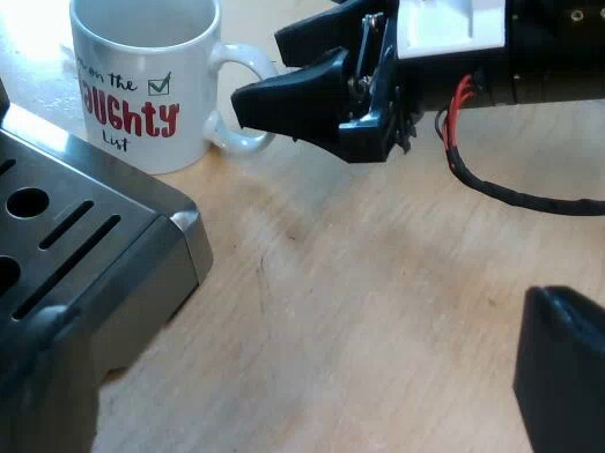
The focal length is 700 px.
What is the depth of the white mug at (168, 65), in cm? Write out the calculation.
Physical span ≈ 10.0 cm
Endpoints: (78, 80), (259, 52)
Span in pixels = √((259 - 78)² + (80 - 52)²) = 183 px
Depth = focal length × physical span / span in pixels = 700 × 10.0 / 183 = 38.3 cm
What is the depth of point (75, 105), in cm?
45.8
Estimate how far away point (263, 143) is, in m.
0.432
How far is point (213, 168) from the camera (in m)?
0.436
